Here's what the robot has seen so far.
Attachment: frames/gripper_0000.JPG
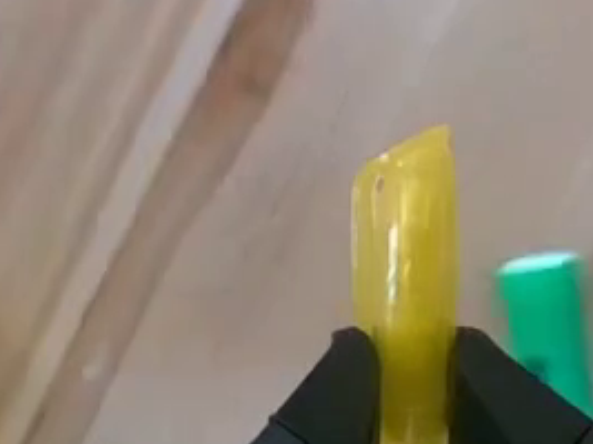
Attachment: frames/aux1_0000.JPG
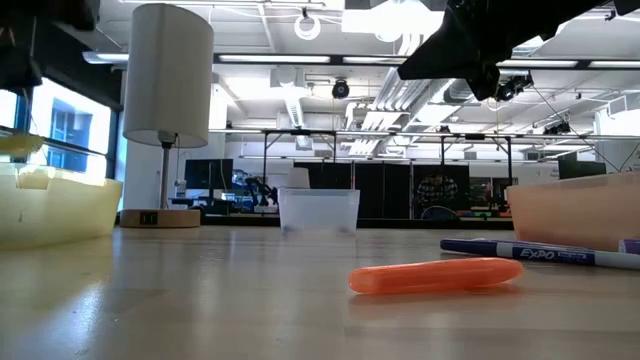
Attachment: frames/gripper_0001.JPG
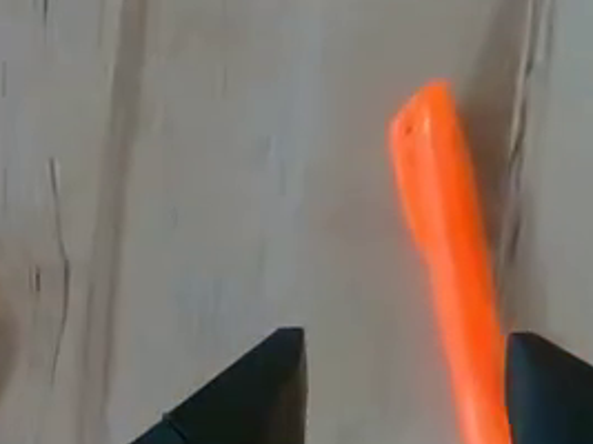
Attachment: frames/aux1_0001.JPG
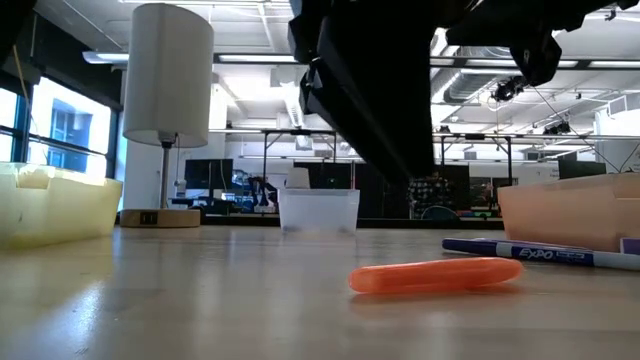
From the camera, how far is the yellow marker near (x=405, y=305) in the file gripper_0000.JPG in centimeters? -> 10.1 centimetres
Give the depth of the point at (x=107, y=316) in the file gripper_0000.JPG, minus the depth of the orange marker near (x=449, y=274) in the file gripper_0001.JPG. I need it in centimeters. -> 3.3 centimetres
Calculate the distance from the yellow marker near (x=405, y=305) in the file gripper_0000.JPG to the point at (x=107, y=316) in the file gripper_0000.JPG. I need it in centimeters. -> 8.9 centimetres
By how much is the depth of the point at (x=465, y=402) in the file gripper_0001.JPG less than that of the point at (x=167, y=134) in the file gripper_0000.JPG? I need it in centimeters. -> 2.8 centimetres
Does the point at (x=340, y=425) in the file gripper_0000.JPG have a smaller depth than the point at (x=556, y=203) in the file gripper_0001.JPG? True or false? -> true
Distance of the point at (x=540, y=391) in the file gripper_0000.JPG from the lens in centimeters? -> 8.1 centimetres
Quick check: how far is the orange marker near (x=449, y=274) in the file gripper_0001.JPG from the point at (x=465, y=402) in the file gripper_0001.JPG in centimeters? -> 2.6 centimetres
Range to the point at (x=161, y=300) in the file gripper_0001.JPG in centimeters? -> 15.0 centimetres
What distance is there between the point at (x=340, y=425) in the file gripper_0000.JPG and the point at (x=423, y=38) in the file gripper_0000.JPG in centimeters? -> 11.4 centimetres
